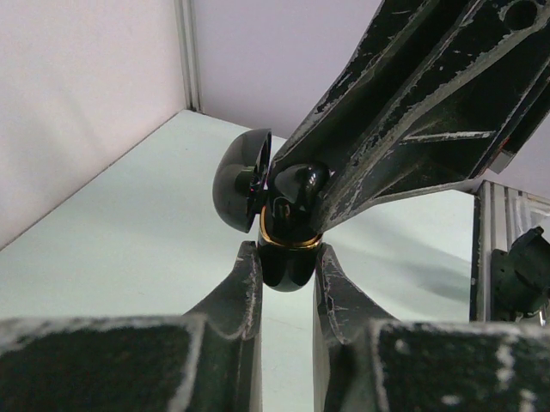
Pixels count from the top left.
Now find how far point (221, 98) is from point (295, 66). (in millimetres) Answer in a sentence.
The direct distance between point (295, 66) and point (221, 98) works out to 223 mm.
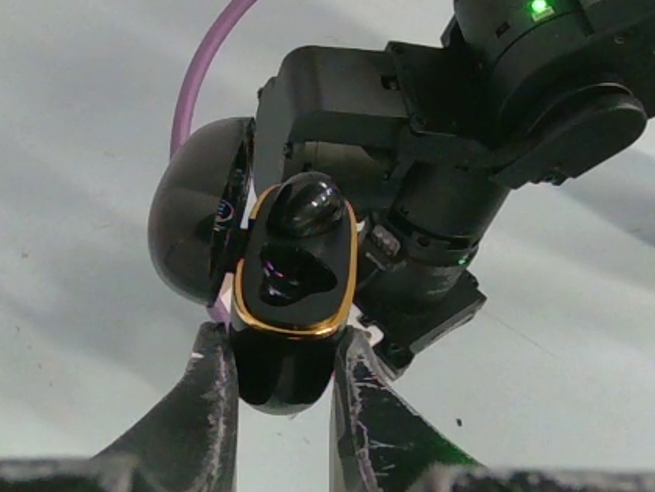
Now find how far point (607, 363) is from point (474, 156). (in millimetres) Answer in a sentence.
The direct distance between point (474, 156) and point (607, 363) works out to 289 mm.
